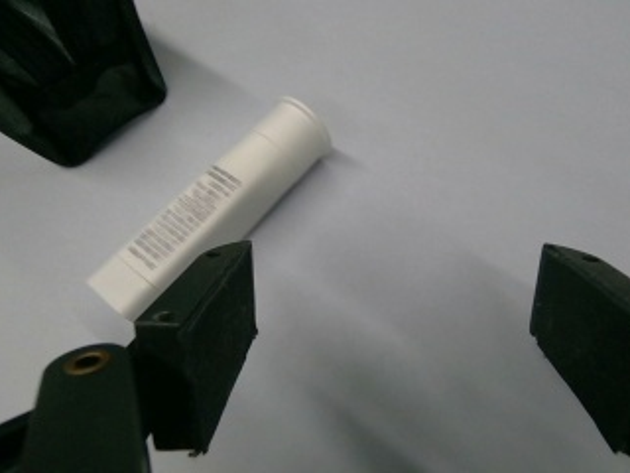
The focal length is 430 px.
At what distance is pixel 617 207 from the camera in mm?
141

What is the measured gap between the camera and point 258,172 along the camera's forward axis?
142 millimetres

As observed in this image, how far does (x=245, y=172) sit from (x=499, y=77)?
120 mm

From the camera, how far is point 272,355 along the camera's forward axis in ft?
0.43

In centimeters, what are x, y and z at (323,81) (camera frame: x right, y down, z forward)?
(0.4, -6.9, 19.2)

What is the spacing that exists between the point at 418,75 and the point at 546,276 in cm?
12.7

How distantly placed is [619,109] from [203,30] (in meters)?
0.20

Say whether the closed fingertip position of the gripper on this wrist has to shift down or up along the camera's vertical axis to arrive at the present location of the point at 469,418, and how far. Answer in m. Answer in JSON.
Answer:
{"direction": "down", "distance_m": 0.044}

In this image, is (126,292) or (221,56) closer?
(126,292)

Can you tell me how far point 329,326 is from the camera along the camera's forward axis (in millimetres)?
134

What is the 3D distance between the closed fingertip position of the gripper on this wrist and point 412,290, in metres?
0.03

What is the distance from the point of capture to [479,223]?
146mm

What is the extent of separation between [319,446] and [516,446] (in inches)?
2.10

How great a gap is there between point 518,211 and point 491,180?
1.6cm

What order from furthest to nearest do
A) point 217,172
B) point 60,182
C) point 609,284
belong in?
point 60,182
point 217,172
point 609,284

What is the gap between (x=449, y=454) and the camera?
0.11m

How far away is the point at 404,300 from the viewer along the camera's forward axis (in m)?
0.14

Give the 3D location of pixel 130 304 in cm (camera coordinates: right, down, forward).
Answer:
(-5.1, 1.9, 12.5)

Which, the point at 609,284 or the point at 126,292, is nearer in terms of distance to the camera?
the point at 609,284

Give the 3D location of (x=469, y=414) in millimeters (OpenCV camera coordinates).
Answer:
(43, 50, 116)

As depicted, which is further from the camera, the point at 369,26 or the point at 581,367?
the point at 369,26

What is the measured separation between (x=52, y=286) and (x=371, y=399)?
115mm

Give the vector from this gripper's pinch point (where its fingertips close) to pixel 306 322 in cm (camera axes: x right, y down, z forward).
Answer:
(-2.1, 2.1, 2.5)

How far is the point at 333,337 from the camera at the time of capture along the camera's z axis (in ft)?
0.43

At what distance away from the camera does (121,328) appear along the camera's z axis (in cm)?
14.4

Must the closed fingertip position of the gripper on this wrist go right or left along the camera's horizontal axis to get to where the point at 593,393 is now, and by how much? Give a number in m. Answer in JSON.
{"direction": "right", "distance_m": 0.032}

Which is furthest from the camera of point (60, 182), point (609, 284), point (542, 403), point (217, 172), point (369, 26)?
point (369, 26)
